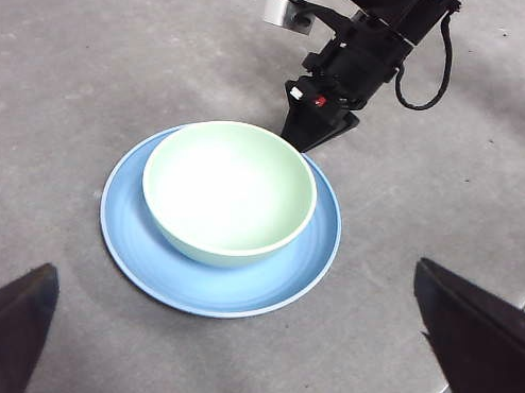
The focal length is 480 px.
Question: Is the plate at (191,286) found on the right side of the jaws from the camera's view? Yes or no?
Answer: no

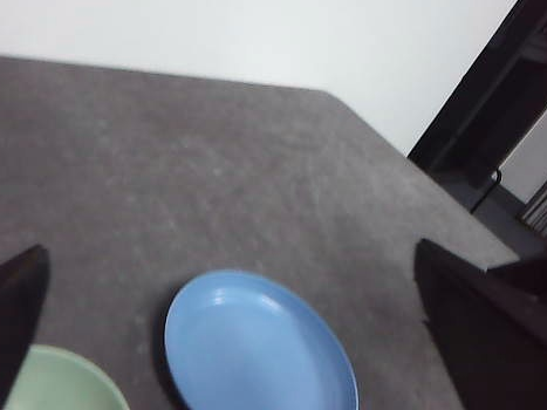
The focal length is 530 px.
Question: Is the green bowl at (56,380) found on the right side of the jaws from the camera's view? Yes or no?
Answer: no

